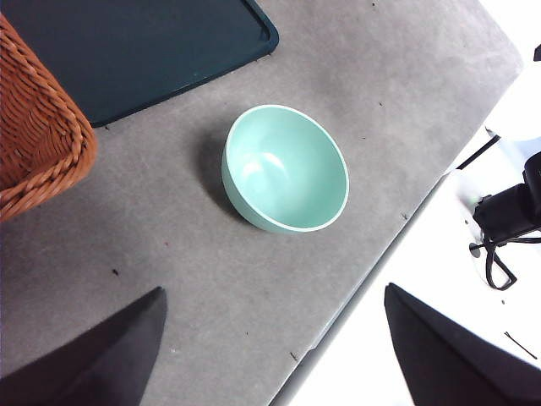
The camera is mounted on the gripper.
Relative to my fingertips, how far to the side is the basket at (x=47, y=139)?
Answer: 15.3 centimeters left
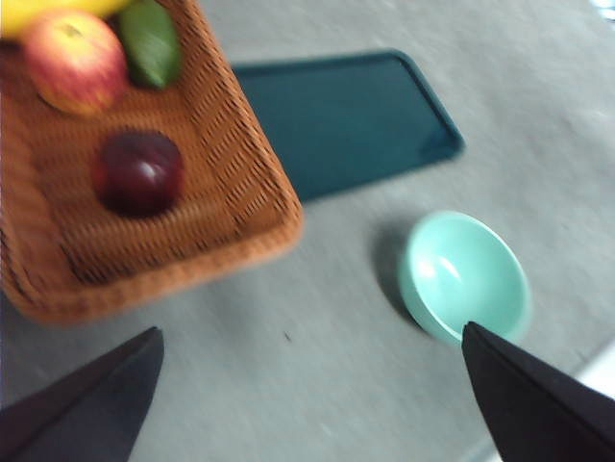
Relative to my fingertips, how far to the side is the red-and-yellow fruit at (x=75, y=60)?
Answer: 17.1 centimeters left
